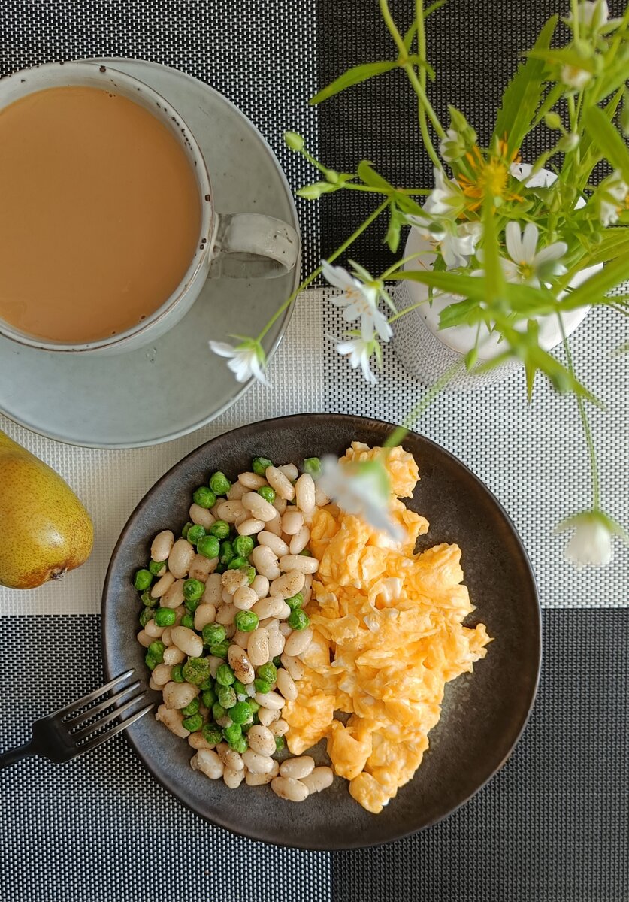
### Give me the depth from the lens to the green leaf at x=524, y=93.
40.0 cm.

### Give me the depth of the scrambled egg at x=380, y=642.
52.5 cm.

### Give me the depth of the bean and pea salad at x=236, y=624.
53.1 cm.

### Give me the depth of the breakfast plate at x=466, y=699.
54.4 cm.

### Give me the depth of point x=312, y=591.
54.4 cm.

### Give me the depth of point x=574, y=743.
56.5 cm.

